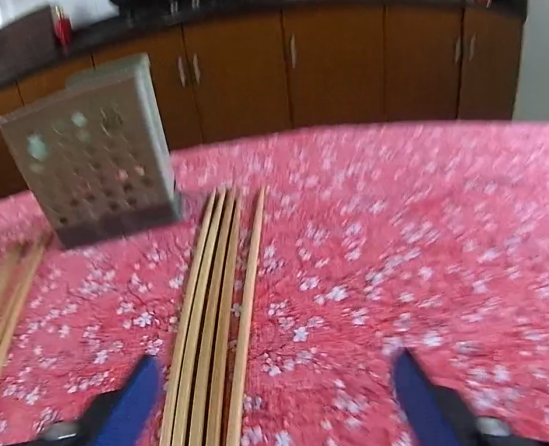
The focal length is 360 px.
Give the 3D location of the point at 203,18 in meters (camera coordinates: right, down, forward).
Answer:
(-0.260, -0.767, 1.175)

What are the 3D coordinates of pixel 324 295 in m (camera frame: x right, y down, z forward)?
(0.033, 0.047, 0.233)

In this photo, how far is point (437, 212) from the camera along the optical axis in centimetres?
29.6

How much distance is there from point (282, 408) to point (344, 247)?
135 millimetres

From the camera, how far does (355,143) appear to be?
41.3 centimetres

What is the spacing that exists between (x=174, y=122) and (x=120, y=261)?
124.6cm

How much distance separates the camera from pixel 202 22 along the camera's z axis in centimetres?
118.2

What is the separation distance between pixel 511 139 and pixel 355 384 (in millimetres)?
429

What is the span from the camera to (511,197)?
30.6 cm

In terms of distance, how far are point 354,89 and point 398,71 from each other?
21.0 cm

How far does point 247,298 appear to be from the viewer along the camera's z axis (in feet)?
0.779

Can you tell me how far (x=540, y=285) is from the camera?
8.36 inches

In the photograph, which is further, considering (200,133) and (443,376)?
(200,133)

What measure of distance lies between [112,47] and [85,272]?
4.083ft

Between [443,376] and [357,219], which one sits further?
[357,219]

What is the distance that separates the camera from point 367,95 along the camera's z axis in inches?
56.47

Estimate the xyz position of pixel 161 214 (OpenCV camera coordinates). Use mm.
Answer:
(-95, -8, 295)

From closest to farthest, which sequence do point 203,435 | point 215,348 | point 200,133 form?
point 203,435
point 215,348
point 200,133

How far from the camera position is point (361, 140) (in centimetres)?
42.0

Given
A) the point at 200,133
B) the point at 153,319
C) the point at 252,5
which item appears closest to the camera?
the point at 153,319

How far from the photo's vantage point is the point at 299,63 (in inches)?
52.16

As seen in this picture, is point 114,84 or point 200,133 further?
point 200,133

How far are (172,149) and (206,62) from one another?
40.5cm
